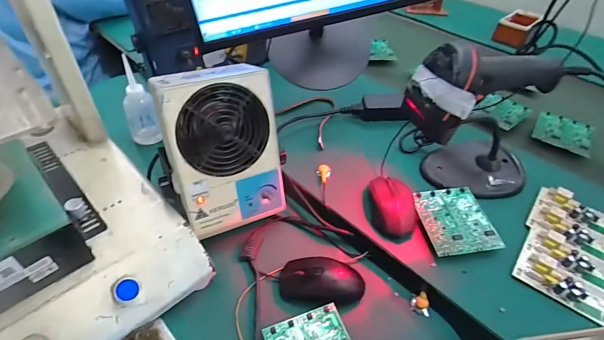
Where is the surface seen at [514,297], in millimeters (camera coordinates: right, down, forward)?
(263, 157, 439)

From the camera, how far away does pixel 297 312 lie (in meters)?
0.457

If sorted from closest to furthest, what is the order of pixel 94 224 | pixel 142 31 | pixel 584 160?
pixel 94 224 → pixel 584 160 → pixel 142 31

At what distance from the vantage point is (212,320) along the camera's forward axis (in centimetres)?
45.1

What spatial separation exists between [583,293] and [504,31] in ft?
2.240

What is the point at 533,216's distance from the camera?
51.2 cm

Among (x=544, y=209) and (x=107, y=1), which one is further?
(x=107, y=1)

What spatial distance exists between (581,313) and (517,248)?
0.308 feet

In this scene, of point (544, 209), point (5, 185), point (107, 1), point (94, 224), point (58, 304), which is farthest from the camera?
point (107, 1)

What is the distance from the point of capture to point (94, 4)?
0.946 meters

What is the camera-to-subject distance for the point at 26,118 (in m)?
0.292

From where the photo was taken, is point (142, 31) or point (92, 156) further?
point (142, 31)

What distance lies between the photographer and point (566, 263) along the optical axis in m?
0.455

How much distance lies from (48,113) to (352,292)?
39.6cm

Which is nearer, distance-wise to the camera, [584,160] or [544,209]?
[544,209]

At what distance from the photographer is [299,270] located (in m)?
0.485

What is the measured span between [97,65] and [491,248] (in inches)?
43.02

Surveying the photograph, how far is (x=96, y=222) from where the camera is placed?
0.462 metres

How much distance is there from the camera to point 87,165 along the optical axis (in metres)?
0.533

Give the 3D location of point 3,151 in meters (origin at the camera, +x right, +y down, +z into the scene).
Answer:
(-0.315, -0.020, 0.373)

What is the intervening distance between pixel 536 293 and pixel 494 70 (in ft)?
0.916

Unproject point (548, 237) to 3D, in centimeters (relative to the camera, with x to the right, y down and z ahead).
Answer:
(33.1, 9.1, 47.6)

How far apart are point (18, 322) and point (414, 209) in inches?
19.09
